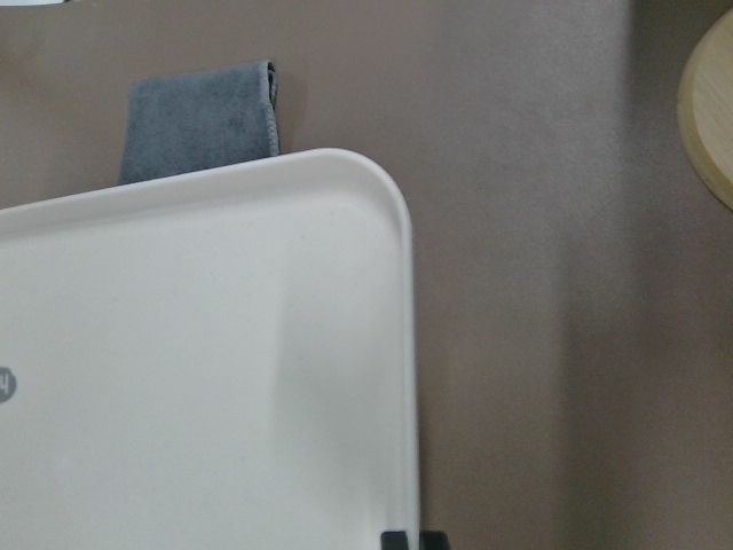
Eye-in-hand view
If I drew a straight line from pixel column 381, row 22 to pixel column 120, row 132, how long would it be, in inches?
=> 8.7 in.
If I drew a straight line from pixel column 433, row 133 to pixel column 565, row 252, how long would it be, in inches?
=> 4.4 in.
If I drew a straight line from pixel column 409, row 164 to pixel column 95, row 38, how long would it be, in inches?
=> 12.1 in.
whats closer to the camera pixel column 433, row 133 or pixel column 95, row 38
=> Pixel column 433, row 133.
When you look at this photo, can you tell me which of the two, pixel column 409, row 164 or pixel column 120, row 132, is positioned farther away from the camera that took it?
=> Pixel column 120, row 132.
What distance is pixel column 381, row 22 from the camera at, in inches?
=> 14.4 in.
